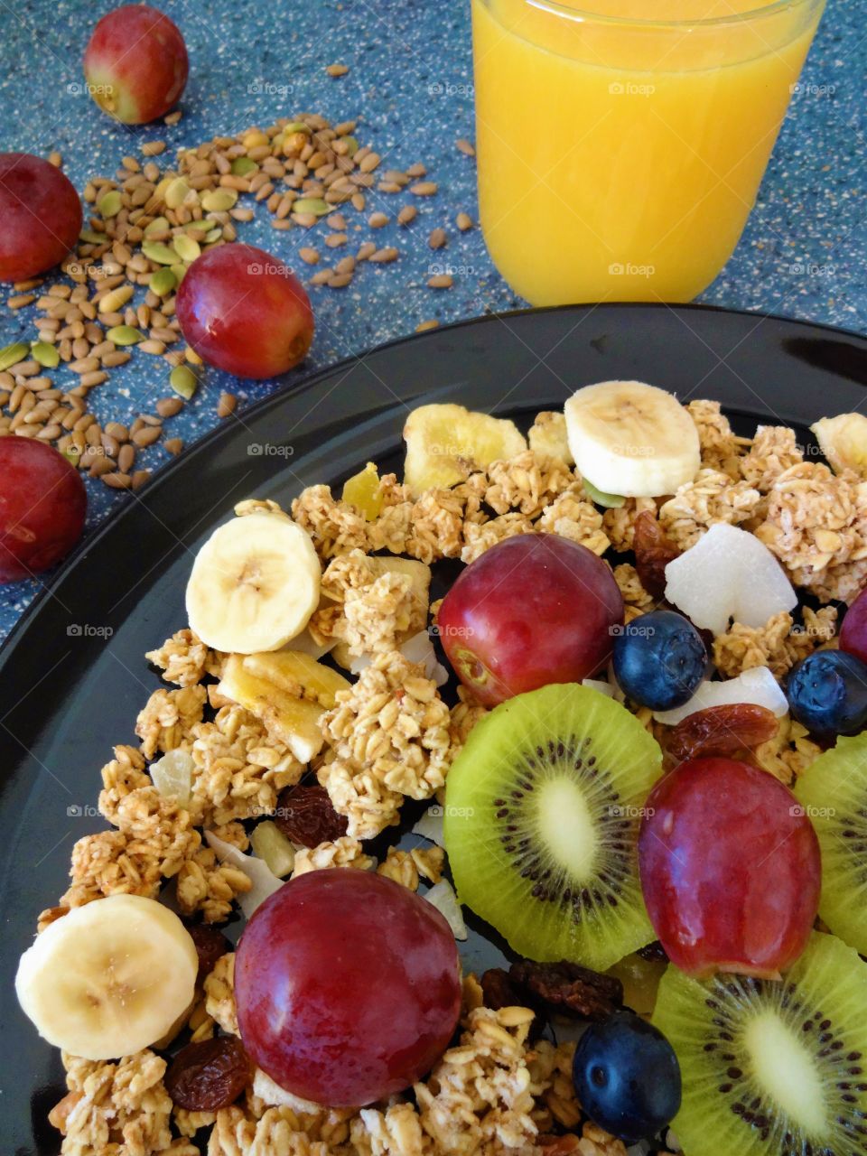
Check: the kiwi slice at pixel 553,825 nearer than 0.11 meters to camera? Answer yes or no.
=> no
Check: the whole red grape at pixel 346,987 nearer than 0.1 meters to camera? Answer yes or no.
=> no
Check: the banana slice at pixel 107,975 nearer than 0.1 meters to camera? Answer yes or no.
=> no
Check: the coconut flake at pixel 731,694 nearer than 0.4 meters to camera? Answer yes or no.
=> yes
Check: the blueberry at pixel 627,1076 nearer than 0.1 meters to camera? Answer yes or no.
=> no
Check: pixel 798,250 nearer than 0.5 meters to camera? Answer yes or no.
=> yes
